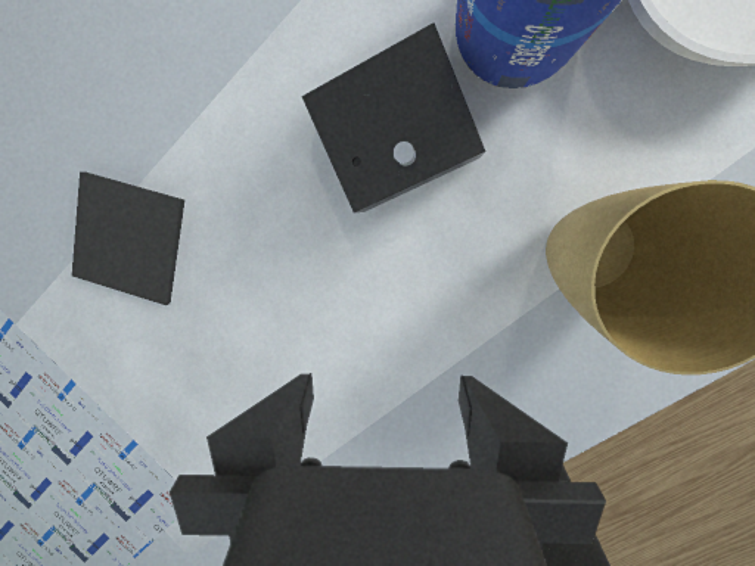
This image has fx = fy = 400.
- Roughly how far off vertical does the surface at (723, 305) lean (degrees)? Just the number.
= 2
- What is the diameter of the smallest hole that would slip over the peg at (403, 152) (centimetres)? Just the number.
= 1
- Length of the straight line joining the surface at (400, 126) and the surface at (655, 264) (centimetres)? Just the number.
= 15
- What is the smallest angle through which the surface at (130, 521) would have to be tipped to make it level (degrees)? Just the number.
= 0
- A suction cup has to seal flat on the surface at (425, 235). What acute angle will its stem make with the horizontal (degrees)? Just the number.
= 90
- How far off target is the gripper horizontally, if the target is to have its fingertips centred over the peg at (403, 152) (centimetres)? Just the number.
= 9
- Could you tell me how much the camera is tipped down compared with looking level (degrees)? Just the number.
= 76
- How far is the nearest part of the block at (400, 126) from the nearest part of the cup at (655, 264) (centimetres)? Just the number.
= 5
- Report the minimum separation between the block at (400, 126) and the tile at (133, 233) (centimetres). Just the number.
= 11
